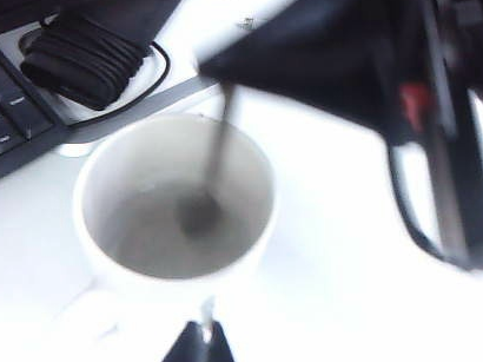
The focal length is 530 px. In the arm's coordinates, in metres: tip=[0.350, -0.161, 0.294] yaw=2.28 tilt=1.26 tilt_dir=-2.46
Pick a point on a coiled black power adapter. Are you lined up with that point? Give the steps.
Coiled black power adapter: at (97, 41)
Going straight down, the gripper lands: below the picture
Offset right in the picture: about -0.098 m
Offset up in the picture: about 0.271 m
Picture right, in the arm's axes = (cos(yaw), sin(yaw)) = (cos(2.28), sin(2.28)) = (-0.651, 0.759)
Picture up, in the arm's axes = (-sin(yaw), cos(yaw)) = (-0.759, -0.651)
Move = offset right * picture right + offset up * picture up = -0.098 * (-0.651, 0.759) + 0.271 * (-0.759, -0.651) = (-0.142, -0.251) m
New position = tip + move = (0.350, -0.161) + (-0.142, -0.251) = (0.208, -0.412) m
Distance to move = sqrt((-0.142)^2 + (-0.251)^2) = 0.288 m
Lined up (within 0.02 m)? 0.288 >= 0.02, so no
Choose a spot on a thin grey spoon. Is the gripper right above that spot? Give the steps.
Thin grey spoon: at (217, 150)
Going straight down, the gripper lands: below the picture
Offset right in the picture: about -0.003 m
Offset up in the picture: about 0.128 m
Picture right, in the arm's axes = (cos(yaw), sin(yaw)) = (cos(2.28), sin(2.28)) = (-0.651, 0.759)
Picture up, in the arm's axes = (-sin(yaw), cos(yaw)) = (-0.759, -0.651)
Move = offset right * picture right + offset up * picture up = -0.003 * (-0.651, 0.759) + 0.128 * (-0.759, -0.651) = (-0.095, -0.086) m
New position = tip + move = (0.350, -0.161) + (-0.095, -0.086) = (0.255, -0.247) m
Distance to move = sqrt((-0.095)^2 + (-0.086)^2) = 0.128 m
Lined up (within 0.02 m)? 0.128 >= 0.02, so no
